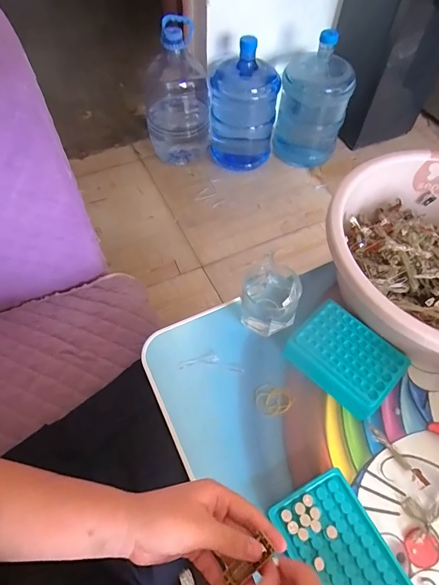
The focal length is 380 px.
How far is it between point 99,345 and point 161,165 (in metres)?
1.118

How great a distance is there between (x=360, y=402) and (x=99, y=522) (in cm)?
30.6

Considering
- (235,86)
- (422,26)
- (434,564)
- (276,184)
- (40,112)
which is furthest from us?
(422,26)

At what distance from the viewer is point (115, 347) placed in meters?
0.604

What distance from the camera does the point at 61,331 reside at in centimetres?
61.0

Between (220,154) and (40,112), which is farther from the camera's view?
(220,154)

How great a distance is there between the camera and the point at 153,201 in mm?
1438

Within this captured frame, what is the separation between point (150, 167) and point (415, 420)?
1387 mm

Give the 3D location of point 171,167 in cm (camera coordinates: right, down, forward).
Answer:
(-18.9, -49.5, 149.4)

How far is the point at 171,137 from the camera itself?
1.485 metres

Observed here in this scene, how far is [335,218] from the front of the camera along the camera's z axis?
1.603ft

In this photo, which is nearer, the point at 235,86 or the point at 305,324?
the point at 305,324

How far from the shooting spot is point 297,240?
1.298 m

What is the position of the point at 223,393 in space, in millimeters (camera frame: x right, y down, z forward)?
(5, 132, 490)

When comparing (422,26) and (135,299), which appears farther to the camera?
(422,26)

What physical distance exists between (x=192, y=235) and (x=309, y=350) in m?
0.997

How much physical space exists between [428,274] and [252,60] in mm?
1085

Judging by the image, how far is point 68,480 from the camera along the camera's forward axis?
0.343 meters

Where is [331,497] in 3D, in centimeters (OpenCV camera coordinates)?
(12.3, 22.5, 41.3)

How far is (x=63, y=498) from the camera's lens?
327 mm

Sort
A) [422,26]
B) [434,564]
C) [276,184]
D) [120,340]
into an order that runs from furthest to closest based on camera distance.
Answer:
1. [422,26]
2. [276,184]
3. [120,340]
4. [434,564]

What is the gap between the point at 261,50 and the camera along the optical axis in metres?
1.517

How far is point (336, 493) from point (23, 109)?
23.50 inches
